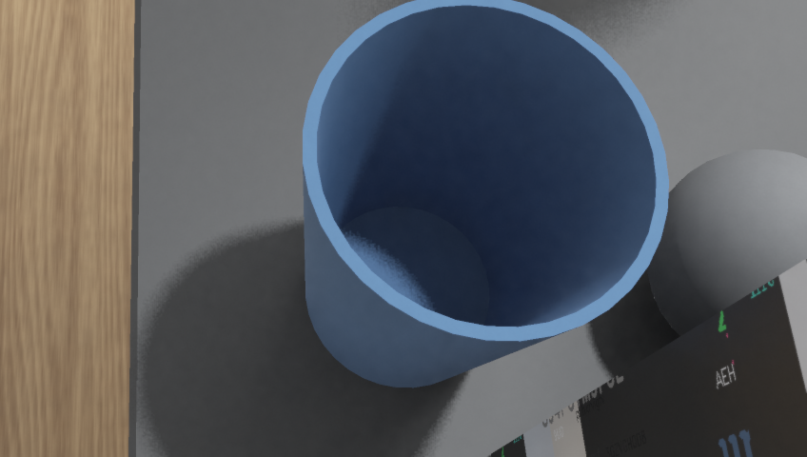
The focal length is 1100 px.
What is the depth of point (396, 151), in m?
0.301
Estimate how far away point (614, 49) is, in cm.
37.1
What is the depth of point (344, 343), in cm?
28.6
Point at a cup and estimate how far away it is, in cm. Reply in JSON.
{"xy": [472, 188], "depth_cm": 31.3}
